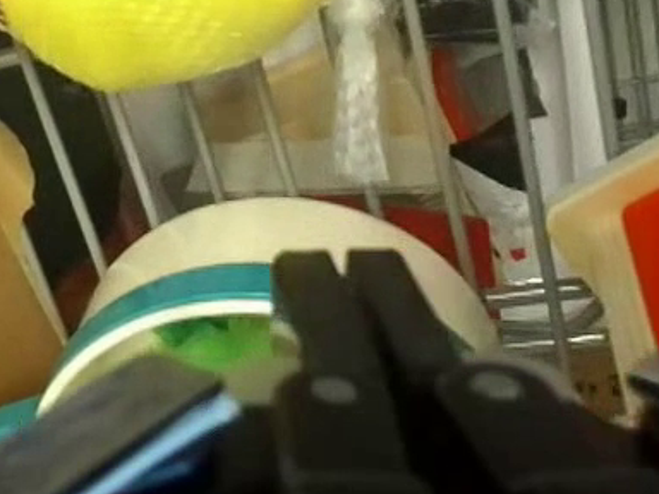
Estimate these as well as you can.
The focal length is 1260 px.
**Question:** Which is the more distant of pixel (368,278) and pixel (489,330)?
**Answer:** Pixel (489,330).

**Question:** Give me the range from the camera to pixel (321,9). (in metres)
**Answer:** 0.273 metres.

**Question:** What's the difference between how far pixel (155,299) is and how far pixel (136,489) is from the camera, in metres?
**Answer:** 0.187 metres.

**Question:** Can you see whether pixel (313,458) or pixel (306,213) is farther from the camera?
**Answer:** Pixel (306,213).

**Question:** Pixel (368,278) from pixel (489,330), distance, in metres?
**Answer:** 0.177 metres.

